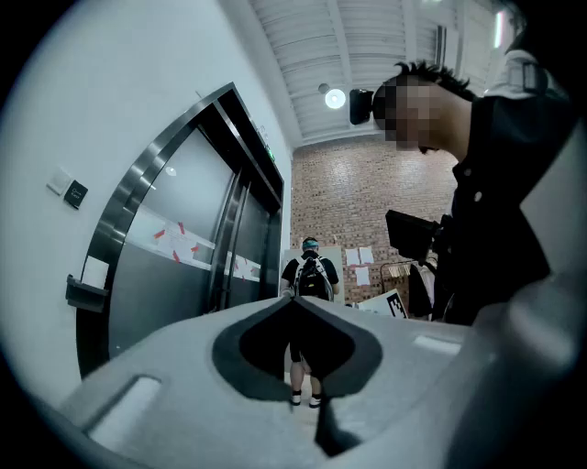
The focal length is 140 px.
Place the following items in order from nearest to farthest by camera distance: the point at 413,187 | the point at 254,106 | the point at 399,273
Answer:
1. the point at 399,273
2. the point at 254,106
3. the point at 413,187

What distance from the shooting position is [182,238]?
2.857 feet

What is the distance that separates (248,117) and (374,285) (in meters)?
3.135

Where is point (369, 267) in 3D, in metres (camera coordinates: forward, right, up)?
(2.147, 1.272, -0.613)

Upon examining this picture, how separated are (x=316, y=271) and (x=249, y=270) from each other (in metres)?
0.941

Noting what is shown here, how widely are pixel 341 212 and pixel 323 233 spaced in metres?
0.586

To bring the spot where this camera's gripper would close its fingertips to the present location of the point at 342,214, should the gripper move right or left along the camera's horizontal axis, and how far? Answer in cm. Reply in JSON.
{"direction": "right", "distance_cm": 97.9}

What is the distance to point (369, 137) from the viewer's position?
3.631 meters

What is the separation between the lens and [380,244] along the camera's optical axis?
7.431 ft

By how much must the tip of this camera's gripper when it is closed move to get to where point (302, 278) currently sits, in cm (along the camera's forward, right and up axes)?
(107.9, 6.2, -36.5)

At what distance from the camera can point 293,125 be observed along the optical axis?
3599 mm

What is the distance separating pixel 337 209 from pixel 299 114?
10.788ft

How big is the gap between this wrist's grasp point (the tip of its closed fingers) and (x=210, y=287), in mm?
1190

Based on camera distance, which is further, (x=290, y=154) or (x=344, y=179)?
(x=290, y=154)

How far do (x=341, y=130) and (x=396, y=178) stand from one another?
8.592 feet

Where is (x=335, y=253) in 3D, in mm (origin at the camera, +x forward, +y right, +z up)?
(1955, 596, -311)

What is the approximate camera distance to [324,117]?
3.599 m

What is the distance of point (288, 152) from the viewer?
383.2 centimetres

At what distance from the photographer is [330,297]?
107.2 centimetres

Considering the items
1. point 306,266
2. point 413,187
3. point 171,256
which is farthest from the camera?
point 413,187

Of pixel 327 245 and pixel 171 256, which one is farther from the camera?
pixel 327 245

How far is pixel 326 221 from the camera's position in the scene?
9.082 ft

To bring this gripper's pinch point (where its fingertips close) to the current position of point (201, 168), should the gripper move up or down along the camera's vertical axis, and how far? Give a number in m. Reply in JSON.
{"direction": "up", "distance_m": 0.653}

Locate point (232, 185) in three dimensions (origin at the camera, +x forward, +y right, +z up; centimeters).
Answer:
(148.8, -71.8, 54.3)

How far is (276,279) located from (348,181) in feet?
8.825

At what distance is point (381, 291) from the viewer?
1.931m
